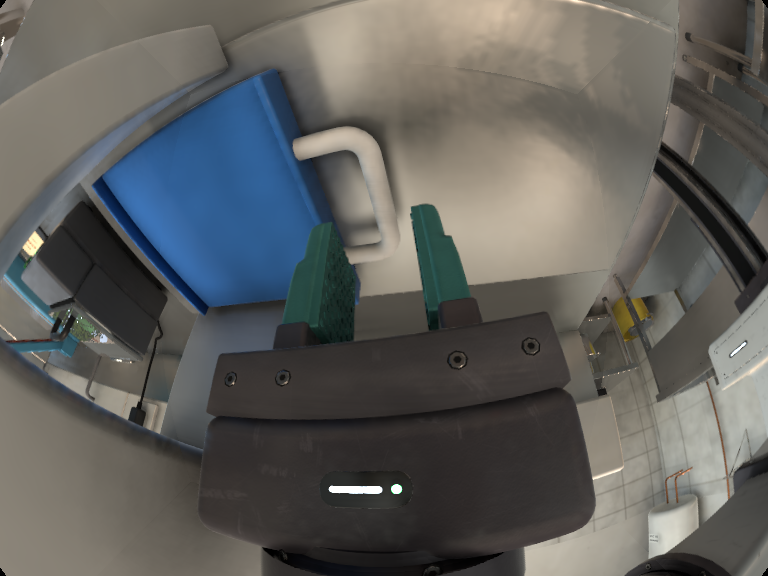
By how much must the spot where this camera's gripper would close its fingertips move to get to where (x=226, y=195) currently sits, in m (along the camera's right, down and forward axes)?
(-0.097, -0.039, 0.025)

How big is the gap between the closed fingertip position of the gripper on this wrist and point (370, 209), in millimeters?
59

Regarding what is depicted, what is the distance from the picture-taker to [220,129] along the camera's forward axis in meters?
0.120

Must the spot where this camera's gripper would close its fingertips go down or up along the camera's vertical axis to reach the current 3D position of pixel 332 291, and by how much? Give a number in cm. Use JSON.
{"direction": "down", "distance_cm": 2.1}

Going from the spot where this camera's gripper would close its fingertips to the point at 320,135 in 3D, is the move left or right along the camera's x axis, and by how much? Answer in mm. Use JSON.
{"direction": "left", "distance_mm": 29}

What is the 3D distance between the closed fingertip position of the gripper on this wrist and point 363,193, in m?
0.057

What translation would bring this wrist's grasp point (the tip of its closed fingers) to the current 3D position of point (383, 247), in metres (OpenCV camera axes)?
(0.001, -0.006, 0.047)

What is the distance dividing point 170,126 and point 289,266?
0.131 m

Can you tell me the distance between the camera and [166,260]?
0.201 metres

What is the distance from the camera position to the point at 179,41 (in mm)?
64

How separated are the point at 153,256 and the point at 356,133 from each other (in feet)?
0.662

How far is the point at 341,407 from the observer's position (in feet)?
0.197

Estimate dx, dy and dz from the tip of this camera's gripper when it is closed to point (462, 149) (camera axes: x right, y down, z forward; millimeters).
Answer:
(46, -58, 13)

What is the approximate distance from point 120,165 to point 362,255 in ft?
0.621

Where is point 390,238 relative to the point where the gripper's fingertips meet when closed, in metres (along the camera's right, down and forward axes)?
(0.006, -0.010, 0.040)

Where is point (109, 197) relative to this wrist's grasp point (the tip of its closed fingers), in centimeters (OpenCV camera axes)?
(-20.9, -5.0, 1.0)

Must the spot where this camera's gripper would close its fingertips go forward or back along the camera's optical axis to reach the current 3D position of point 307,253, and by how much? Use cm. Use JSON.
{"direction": "back", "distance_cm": 2.3}

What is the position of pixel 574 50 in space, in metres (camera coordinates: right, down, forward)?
(0.097, -0.121, 0.086)

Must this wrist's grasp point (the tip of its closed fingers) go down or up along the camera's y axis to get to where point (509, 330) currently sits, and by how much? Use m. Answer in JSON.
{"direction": "down", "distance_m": 0.030}

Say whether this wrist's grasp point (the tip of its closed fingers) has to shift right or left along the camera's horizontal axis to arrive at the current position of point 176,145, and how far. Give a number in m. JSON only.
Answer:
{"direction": "left", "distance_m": 0.121}
